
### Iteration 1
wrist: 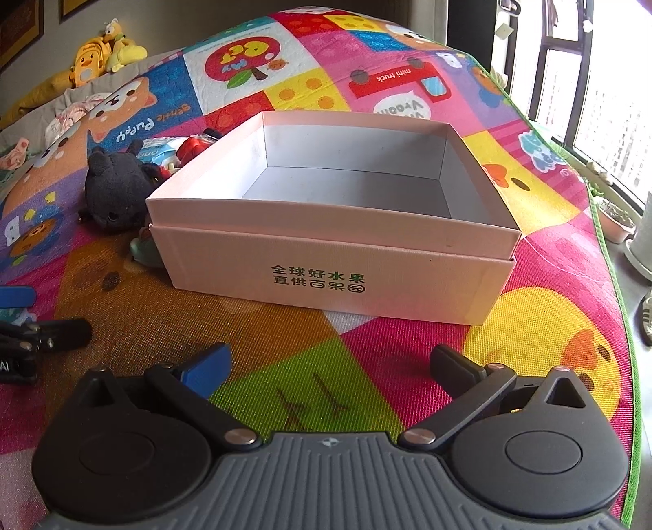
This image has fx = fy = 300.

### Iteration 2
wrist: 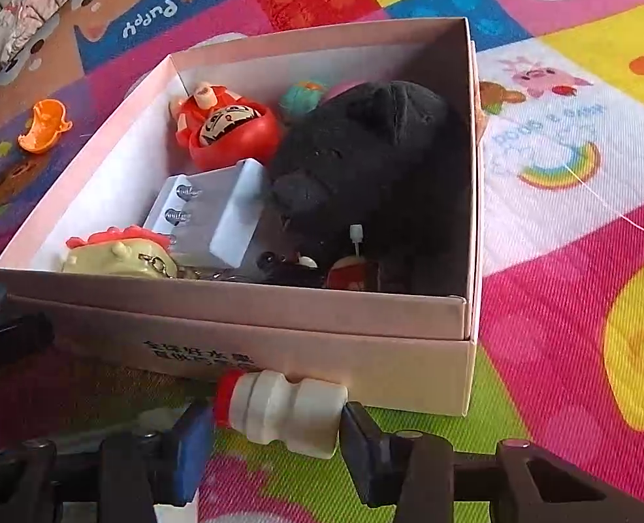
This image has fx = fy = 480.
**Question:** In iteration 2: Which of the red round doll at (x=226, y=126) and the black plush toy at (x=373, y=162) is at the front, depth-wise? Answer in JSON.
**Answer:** {"answer": "black plush toy"}

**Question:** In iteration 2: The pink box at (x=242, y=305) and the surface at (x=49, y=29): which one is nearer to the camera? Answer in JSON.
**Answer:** {"answer": "pink box at (x=242, y=305)"}


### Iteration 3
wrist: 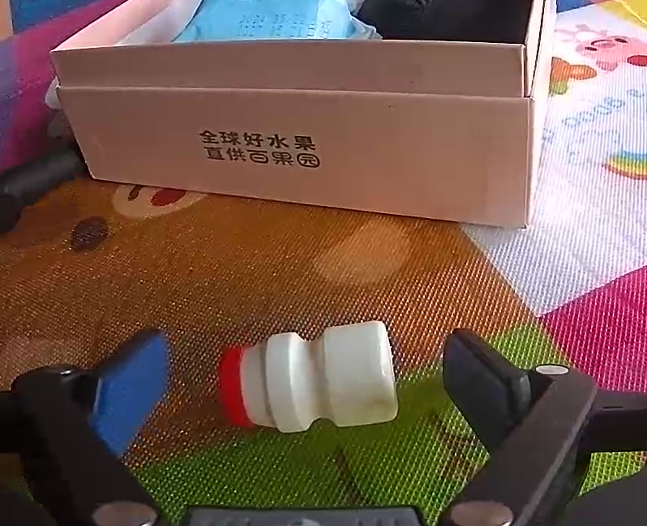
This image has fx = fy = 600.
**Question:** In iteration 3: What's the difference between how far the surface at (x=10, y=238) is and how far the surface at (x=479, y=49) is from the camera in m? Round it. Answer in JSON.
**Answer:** {"answer_m": 0.09}

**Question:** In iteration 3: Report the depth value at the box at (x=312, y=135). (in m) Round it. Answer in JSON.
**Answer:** {"answer_m": 0.21}

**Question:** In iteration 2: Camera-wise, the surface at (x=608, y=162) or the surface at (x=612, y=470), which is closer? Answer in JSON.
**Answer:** {"answer": "surface at (x=612, y=470)"}

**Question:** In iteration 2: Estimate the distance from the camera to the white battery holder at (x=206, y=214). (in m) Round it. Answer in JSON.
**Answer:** {"answer_m": 0.22}

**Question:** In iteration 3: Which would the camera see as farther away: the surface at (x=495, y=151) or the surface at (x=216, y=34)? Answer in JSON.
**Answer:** {"answer": "surface at (x=216, y=34)"}

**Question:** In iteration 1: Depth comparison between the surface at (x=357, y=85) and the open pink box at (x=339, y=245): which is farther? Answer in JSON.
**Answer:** {"answer": "surface at (x=357, y=85)"}

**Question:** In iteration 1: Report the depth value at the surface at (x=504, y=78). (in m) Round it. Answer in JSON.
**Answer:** {"answer_m": 1.05}

